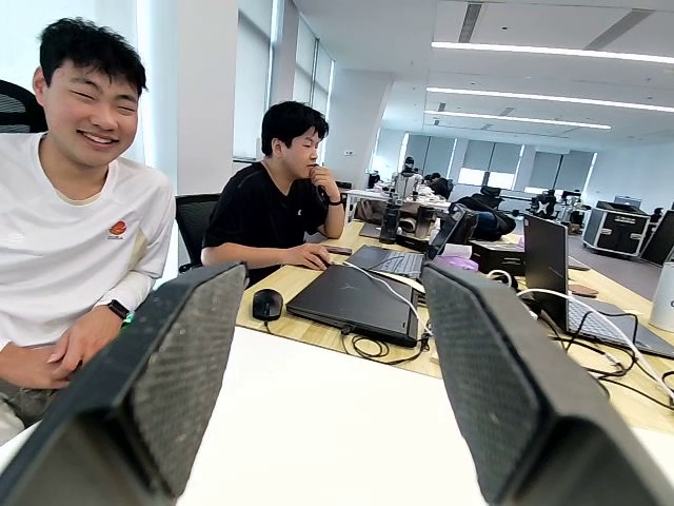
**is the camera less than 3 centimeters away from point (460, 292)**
no

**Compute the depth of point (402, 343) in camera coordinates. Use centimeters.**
59 centimeters

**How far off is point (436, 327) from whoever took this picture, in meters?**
0.09 meters

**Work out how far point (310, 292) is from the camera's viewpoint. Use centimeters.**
74 centimeters

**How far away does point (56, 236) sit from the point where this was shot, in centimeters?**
61 centimeters

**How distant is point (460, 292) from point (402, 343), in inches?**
21 inches

